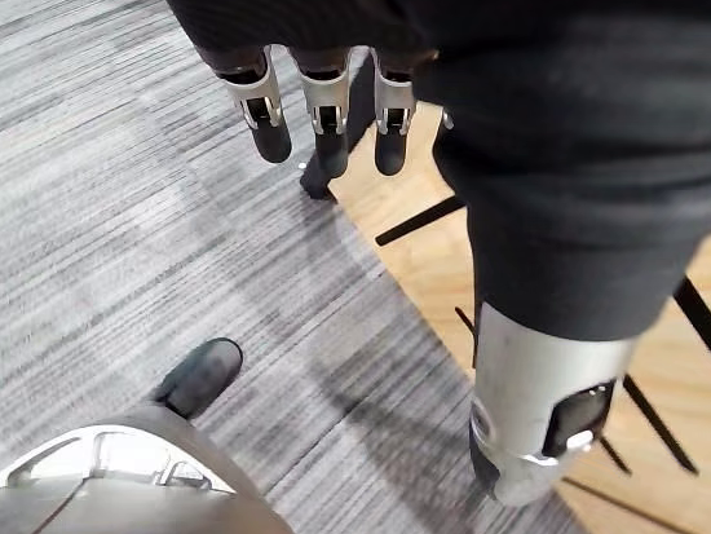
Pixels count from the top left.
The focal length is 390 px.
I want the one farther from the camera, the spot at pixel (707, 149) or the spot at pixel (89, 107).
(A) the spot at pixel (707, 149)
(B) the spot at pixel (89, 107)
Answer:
B
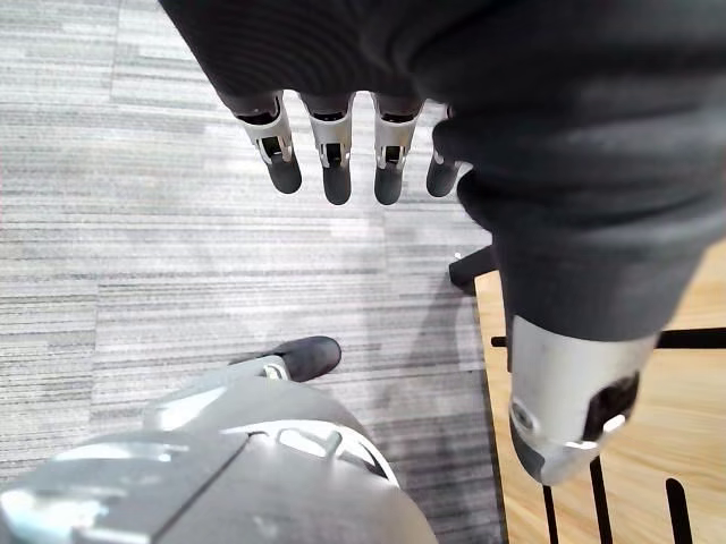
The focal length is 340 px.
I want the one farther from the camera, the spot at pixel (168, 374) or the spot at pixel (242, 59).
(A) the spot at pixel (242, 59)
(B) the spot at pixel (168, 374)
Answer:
B
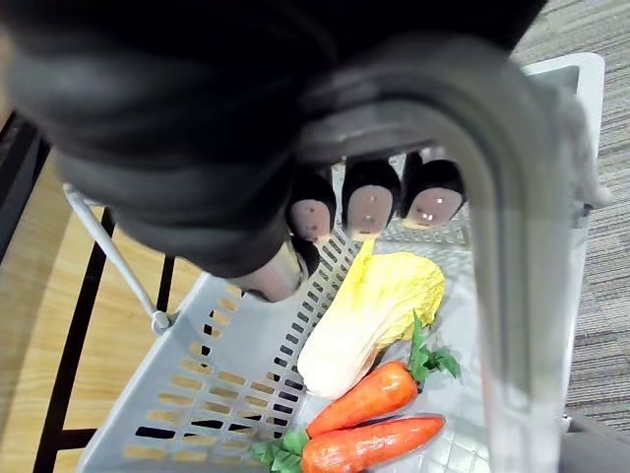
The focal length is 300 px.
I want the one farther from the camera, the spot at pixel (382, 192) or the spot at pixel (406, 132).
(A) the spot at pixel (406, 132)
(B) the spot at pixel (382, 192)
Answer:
B
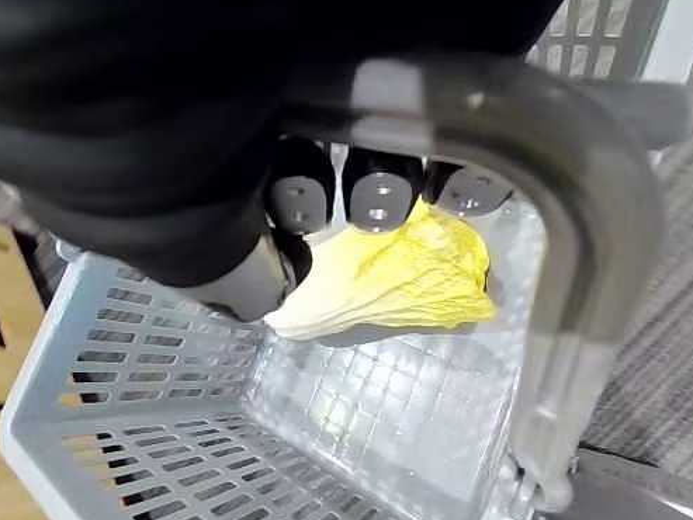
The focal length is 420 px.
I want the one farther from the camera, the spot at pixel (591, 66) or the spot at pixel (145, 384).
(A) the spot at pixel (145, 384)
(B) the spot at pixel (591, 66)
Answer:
A
